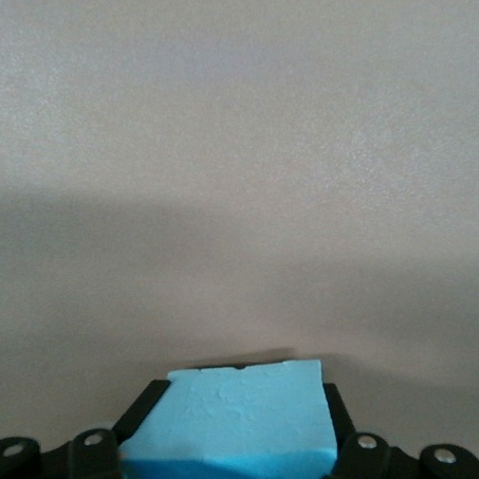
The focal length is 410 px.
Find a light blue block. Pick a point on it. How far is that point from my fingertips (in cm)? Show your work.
Where the fingertips would meet: at (243, 413), depth ≈ 16.4 cm
Light blue block: at (236, 438), depth ≈ 11.0 cm
Ahead = object depth - fingertip depth = 11.0 - 16.4 = -5.4 cm
Right of the fingertips ≈ 0.2 cm
Down from the fingertips ≈ -1.4 cm
Distance = √(ahead² + right² + down²) = √((-5.4)² + 0.2² + (-1.4)²) = 5.6 cm
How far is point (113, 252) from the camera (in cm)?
16.0
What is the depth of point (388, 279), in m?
0.173
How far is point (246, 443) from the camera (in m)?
0.107
